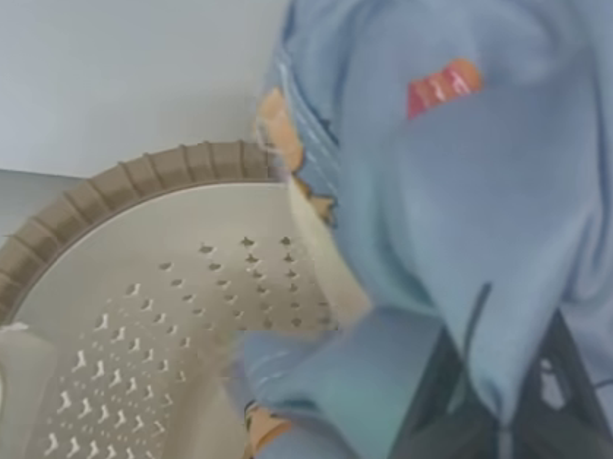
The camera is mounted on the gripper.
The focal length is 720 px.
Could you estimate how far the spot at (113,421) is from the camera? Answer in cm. It's 25.5 cm away.
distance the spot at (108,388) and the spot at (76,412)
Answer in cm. They're about 1.3 cm apart.
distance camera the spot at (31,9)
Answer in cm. Depth: 20.0 cm.
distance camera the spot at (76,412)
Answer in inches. Approximately 9.3 in.
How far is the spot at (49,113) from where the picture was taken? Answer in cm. Depth: 26.0 cm.
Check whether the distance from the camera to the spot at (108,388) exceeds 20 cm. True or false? True
